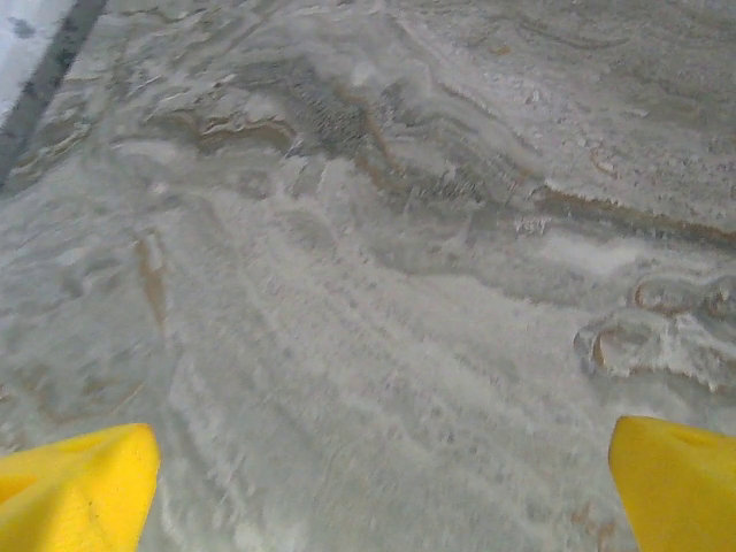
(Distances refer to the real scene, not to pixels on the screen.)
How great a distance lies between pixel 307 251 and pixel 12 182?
0.592 feet

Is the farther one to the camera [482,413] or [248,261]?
[248,261]

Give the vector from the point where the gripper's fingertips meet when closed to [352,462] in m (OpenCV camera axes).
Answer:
(-0.009, 0.033, 0.071)

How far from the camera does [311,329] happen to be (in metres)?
0.18

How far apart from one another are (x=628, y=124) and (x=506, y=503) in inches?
6.16

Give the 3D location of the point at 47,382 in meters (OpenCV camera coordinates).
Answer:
(-0.145, 0.047, 0.198)

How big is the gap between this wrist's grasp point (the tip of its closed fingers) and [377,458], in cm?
7.6

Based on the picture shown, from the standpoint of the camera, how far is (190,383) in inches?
7.31

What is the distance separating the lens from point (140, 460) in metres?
0.09

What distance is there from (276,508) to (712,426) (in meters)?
0.15

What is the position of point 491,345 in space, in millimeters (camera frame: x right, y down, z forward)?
(44, 26, 168)

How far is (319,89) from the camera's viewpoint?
8.82 inches

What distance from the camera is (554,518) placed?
0.15m

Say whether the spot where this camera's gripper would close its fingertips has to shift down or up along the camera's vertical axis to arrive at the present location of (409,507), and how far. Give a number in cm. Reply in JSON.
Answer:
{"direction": "down", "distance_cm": 4.5}

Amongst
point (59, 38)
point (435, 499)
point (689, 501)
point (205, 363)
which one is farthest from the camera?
point (59, 38)

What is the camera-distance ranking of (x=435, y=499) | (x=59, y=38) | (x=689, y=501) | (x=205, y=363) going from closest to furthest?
(x=689, y=501) → (x=435, y=499) → (x=205, y=363) → (x=59, y=38)

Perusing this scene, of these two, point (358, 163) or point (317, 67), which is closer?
point (358, 163)

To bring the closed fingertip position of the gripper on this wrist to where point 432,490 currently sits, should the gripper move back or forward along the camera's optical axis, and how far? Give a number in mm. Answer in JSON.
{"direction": "forward", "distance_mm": 63}

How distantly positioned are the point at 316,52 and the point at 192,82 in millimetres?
70

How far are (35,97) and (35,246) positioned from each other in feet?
0.38

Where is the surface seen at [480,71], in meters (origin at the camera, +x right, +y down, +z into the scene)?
(0.049, -0.095, 0.209)

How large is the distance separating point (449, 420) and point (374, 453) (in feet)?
0.10

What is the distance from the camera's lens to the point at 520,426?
0.515 ft

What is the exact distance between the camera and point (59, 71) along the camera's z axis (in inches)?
11.08

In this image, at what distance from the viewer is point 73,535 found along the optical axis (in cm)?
7.0

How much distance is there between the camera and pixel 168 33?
0.26 metres

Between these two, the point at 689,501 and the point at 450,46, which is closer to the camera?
the point at 689,501
